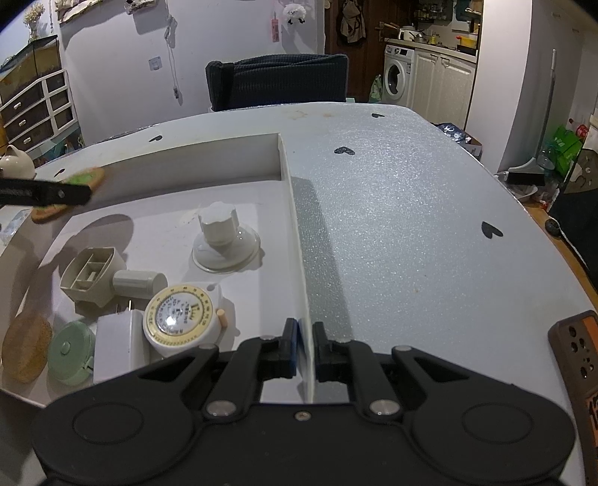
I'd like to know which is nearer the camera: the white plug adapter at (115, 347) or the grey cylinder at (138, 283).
the white plug adapter
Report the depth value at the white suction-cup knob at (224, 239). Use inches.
7.7 inches
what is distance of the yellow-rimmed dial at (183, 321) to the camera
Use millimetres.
152 millimetres
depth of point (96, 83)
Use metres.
0.764 metres
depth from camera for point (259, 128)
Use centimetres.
41.0 centimetres
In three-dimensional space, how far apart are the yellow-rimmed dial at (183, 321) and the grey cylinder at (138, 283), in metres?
0.050 metres
